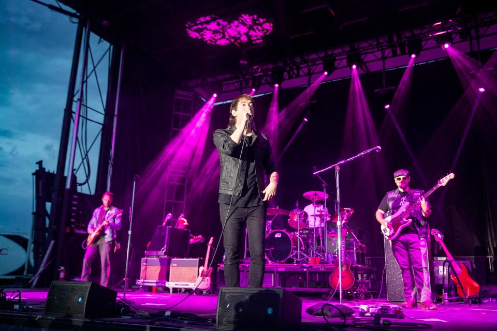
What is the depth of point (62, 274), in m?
7.861
